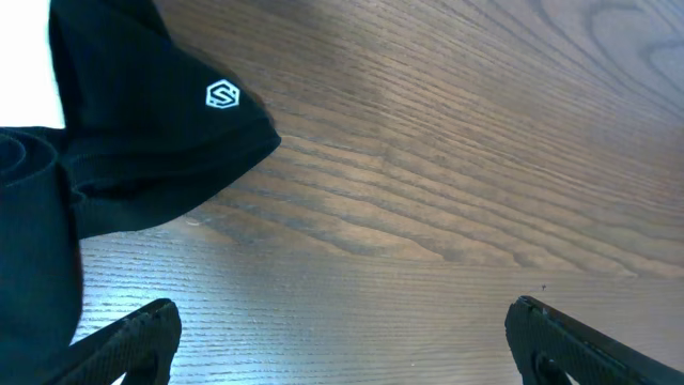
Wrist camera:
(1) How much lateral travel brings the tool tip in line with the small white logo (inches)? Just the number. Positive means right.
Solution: -2.6
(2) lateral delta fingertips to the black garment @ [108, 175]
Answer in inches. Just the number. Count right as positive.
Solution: -4.4
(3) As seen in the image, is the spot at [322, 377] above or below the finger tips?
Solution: below
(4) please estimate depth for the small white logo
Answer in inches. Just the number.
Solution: 7.5
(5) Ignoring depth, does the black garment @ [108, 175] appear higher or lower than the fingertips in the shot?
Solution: higher
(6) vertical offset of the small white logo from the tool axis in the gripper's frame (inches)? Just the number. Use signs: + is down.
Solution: -1.5
